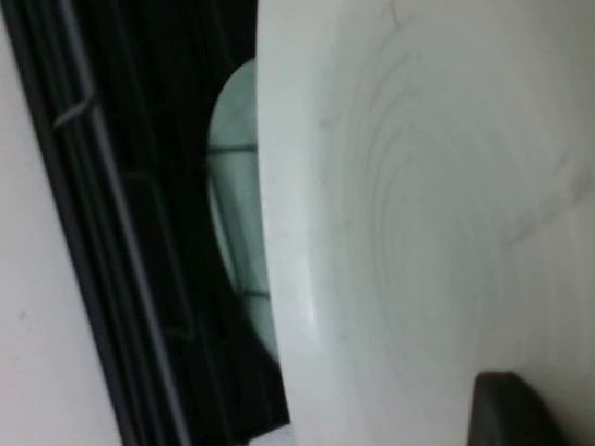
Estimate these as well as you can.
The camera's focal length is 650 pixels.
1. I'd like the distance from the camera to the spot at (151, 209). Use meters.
around 0.353 meters
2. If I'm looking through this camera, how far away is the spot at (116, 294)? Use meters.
around 0.360 meters
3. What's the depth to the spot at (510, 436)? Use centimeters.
around 9.1 centimeters
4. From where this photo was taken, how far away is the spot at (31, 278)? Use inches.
around 15.0 inches
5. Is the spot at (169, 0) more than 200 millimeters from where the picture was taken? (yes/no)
yes
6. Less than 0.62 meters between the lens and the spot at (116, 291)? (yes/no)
yes
